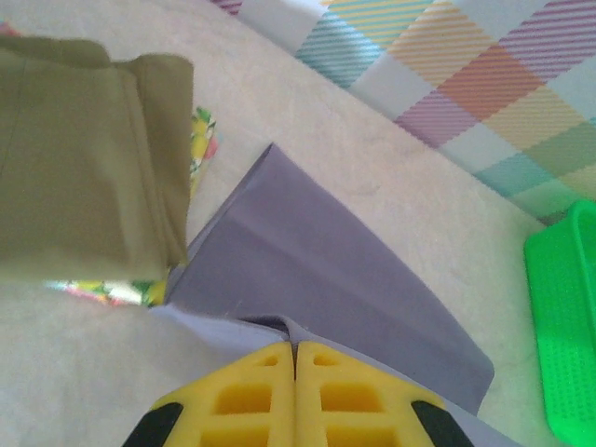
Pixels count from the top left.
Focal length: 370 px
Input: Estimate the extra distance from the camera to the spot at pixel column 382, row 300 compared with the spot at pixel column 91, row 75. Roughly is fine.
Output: The gap is 152 millimetres.
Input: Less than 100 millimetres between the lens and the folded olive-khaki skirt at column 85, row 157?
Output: no
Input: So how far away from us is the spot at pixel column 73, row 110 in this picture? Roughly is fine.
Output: It's 269 millimetres away.
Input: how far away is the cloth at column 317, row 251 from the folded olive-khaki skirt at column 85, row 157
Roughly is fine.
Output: Around 248 millimetres, point to point.
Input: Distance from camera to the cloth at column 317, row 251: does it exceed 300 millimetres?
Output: yes
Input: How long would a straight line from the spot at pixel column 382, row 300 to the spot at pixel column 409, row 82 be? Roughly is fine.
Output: ~288 millimetres
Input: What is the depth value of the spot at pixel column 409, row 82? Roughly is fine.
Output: 484 millimetres from the camera.
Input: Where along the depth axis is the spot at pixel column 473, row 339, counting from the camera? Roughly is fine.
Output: It's roughly 492 millimetres from the lens.
